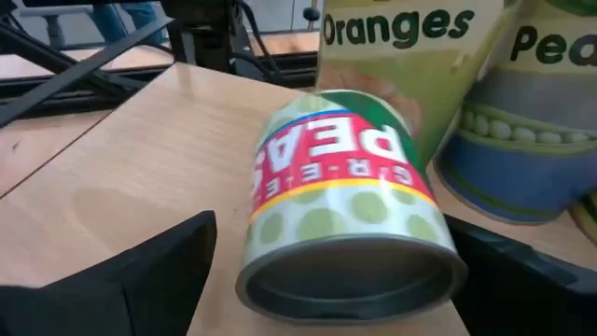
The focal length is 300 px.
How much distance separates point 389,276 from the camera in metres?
0.09

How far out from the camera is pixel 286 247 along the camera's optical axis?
0.222 ft

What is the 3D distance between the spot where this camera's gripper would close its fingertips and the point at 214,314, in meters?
0.05

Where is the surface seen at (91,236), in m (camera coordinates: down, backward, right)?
(0.029, -0.130, -0.089)

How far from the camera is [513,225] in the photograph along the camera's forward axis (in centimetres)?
14.2

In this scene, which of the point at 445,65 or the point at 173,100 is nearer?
the point at 445,65

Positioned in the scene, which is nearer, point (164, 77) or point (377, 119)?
point (377, 119)

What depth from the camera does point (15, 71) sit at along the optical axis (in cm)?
45.5

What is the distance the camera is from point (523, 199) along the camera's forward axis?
0.435ft

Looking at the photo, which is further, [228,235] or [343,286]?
[228,235]

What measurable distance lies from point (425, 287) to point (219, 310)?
73mm

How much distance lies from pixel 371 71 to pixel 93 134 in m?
0.16

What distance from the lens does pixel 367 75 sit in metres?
0.11

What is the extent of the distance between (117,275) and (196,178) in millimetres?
96

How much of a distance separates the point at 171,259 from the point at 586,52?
0.14 metres

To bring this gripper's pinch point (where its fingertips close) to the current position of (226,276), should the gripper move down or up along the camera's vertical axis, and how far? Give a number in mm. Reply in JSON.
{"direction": "down", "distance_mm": 24}

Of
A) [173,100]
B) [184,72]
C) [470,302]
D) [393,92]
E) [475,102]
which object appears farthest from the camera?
[184,72]

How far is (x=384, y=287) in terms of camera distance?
9.7 cm

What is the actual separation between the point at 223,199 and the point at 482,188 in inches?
4.84

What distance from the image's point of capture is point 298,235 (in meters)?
0.07

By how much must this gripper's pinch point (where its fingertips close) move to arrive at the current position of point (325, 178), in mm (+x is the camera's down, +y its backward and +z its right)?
(-16, 34, -3)

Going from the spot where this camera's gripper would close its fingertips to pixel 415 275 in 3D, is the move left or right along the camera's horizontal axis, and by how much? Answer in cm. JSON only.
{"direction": "right", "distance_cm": 2.6}

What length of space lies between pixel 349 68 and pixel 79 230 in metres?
0.13

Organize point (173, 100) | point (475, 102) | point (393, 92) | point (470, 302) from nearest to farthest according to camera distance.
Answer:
point (470, 302)
point (393, 92)
point (475, 102)
point (173, 100)

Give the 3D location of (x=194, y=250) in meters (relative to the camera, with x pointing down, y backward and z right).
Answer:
(0.024, -0.088, -0.030)

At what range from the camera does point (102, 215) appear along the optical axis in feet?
0.45

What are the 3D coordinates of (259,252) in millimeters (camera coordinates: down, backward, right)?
(19, -71, -9)
